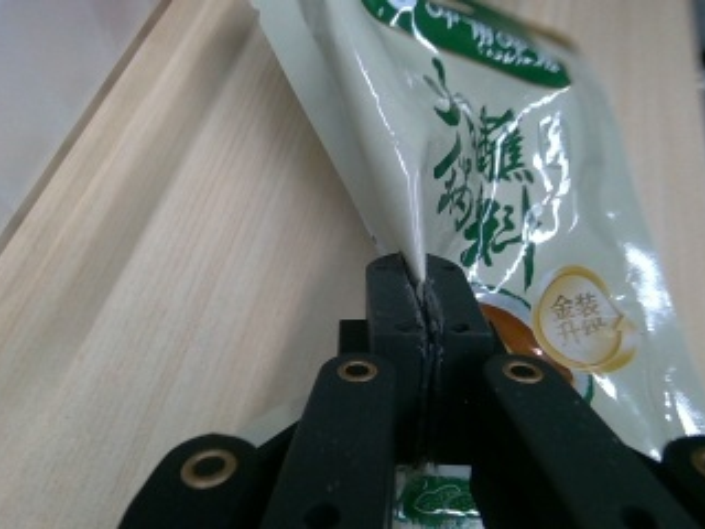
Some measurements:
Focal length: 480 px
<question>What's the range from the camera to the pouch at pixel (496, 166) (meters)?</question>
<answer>Approximately 0.128m</answer>
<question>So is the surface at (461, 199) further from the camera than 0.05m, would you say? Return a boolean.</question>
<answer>True</answer>
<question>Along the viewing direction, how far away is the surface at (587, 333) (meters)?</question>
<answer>Approximately 0.117m</answer>
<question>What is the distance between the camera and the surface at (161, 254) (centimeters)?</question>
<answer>Approximately 12.7cm</answer>
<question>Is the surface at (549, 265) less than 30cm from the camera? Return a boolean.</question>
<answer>True</answer>
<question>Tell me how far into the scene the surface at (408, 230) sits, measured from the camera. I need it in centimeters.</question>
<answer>Approximately 9.2cm</answer>
